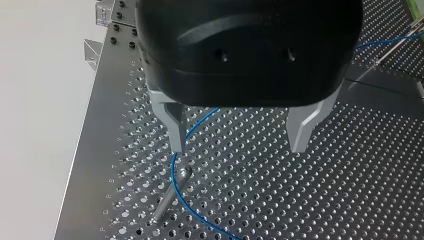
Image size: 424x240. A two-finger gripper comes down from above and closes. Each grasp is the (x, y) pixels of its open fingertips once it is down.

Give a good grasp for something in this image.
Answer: [[160, 185], [194, 190]]

